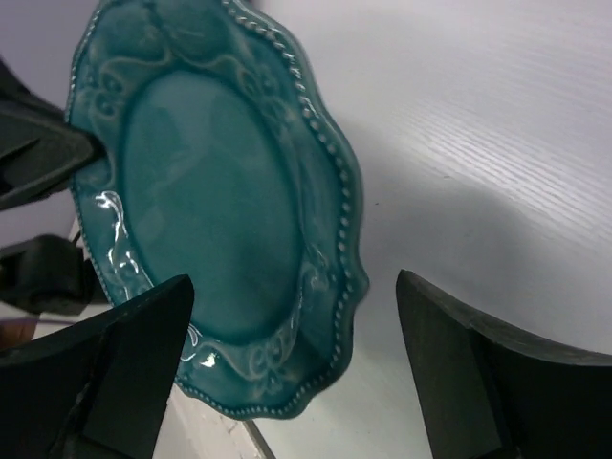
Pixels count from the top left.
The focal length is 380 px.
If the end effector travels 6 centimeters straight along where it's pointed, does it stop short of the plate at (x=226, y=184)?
Nope
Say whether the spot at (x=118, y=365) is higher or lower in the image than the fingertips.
Lower
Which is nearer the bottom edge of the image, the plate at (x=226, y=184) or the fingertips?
The fingertips
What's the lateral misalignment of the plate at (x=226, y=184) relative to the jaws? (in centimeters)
3.1 centimeters to the left
